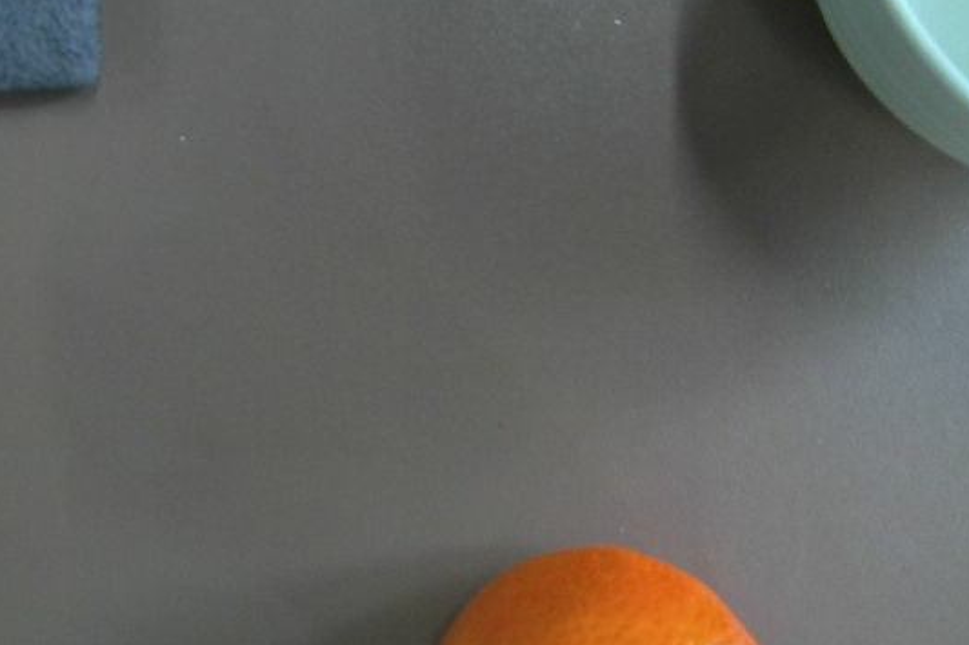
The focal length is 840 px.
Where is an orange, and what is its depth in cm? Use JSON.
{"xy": [582, 627], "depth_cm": 14.4}
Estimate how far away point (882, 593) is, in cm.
19.1
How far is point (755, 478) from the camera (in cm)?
19.2
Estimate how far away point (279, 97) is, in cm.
19.2
